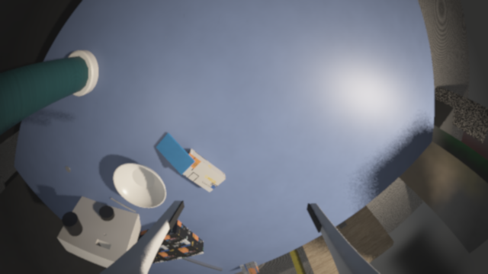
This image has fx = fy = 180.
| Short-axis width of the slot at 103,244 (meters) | 0.016 |
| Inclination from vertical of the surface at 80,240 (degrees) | 0 |
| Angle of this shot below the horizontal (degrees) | 63 |
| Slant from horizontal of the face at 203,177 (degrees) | 0 |
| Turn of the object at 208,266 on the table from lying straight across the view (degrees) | 46 |
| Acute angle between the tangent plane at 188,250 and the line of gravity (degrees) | 90 |
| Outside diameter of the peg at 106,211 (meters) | 0.045 |
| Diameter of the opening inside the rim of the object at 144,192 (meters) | 0.120 |
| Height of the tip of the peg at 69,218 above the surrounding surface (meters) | 0.042 |
